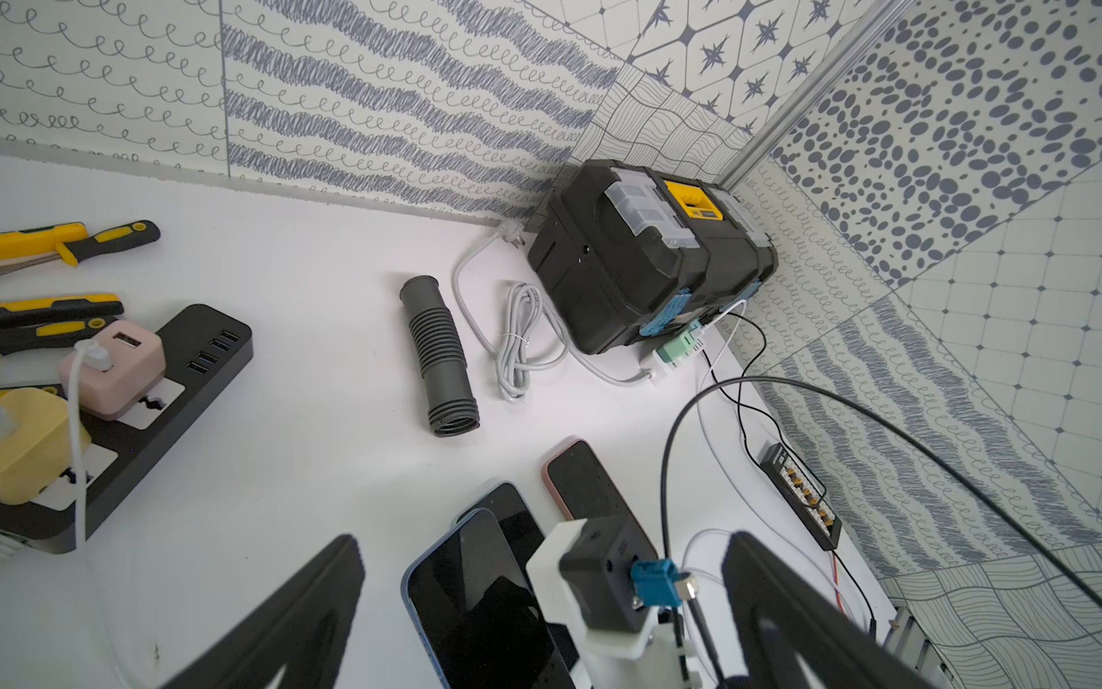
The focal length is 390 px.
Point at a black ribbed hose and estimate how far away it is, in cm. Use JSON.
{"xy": [453, 407], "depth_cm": 36.0}
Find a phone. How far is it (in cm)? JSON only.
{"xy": [468, 599], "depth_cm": 30.9}
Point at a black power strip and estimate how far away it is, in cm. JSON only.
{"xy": [778, 463], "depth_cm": 62.4}
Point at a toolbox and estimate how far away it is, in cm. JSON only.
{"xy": [652, 250], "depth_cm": 44.6}
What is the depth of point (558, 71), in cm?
49.1
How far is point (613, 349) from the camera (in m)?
0.596
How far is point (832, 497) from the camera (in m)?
0.691
